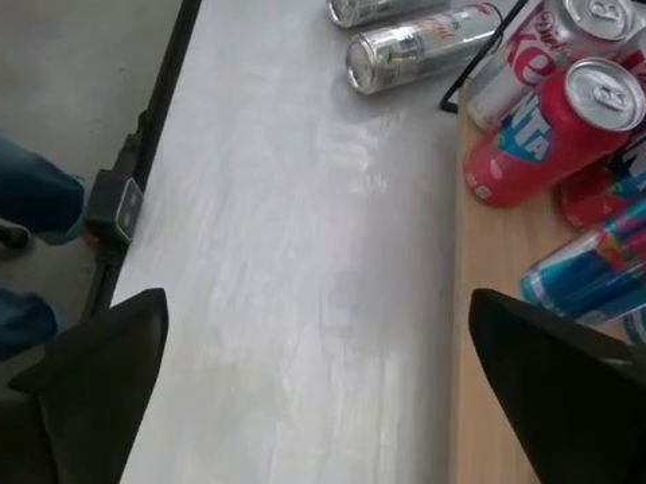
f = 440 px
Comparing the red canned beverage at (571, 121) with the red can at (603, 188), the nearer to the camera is the red canned beverage.
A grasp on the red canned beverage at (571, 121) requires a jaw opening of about 62 millimeters.
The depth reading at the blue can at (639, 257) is 235 millimeters.
